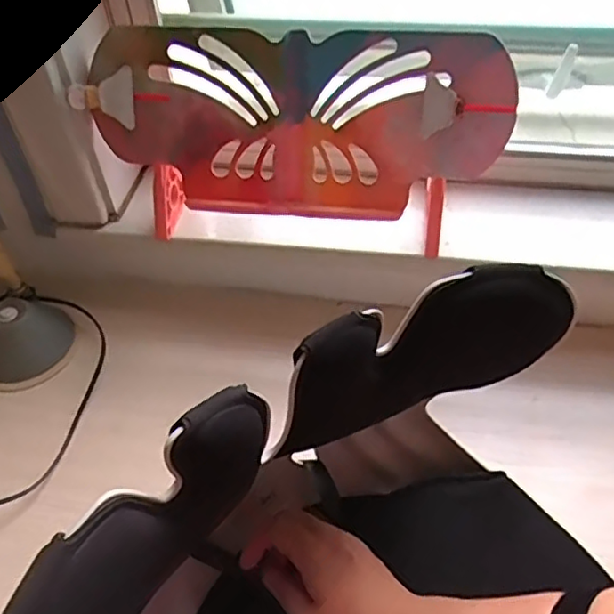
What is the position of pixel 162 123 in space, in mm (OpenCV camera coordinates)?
(-158, -200, 665)

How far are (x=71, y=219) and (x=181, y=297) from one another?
164 mm

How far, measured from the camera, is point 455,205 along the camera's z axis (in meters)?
0.805

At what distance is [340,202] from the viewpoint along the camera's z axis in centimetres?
68.0

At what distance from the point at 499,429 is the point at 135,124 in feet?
1.707

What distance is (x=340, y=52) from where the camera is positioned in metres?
0.629

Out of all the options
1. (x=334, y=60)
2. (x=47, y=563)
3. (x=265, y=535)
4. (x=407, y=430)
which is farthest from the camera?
(x=334, y=60)

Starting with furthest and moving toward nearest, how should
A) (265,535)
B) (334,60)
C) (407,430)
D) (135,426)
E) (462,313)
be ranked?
(135,426) → (334,60) → (407,430) → (265,535) → (462,313)

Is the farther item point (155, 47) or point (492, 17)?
point (492, 17)

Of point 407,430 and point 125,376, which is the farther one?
point 125,376

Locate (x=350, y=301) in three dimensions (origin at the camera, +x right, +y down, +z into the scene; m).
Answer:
(0.058, -0.008, 0.815)

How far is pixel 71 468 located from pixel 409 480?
0.364 m

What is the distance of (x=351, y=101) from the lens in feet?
2.193

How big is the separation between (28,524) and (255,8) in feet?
4.350

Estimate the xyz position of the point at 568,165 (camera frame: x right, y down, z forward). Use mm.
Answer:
(325, -177, 759)

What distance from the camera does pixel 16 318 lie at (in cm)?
72.8

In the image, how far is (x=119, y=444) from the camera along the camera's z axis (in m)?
0.692

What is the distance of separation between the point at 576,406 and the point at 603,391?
0.045 m

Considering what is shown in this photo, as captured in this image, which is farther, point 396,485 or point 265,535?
point 396,485

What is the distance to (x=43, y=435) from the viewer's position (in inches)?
26.86

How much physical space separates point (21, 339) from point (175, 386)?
192 millimetres

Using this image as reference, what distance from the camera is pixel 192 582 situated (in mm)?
524

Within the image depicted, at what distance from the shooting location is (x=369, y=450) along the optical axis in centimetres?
57.8
